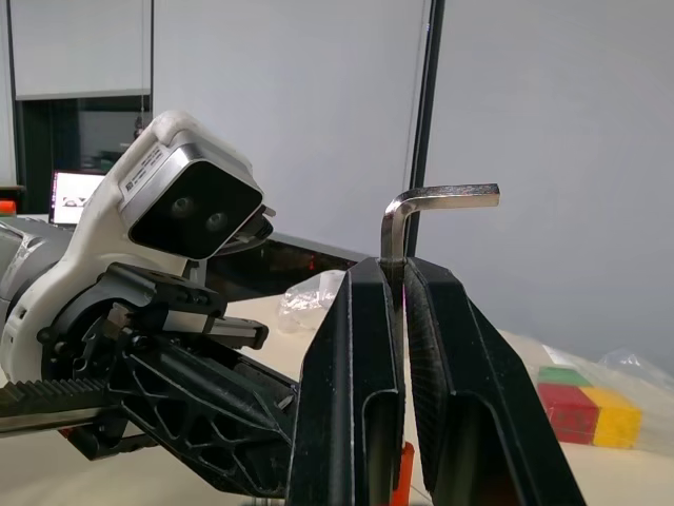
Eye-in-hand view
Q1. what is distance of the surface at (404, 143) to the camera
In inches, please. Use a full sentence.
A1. The surface at (404, 143) lies at roughly 37.9 in from the camera.

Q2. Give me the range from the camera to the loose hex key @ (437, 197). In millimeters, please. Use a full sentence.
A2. The loose hex key @ (437, 197) is at a depth of 94 mm.

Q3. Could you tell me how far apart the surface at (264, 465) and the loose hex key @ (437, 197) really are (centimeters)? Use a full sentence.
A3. A straight line from the surface at (264, 465) to the loose hex key @ (437, 197) would be 7.3 cm long.

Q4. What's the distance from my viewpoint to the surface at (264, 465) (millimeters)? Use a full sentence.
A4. Relative to the camera, the surface at (264, 465) sits at a depth of 94 mm.

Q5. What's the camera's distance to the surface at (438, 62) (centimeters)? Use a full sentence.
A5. The estimated depth of the surface at (438, 62) from the camera is 90.3 cm.

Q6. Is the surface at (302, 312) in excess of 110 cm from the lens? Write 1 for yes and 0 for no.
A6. 0

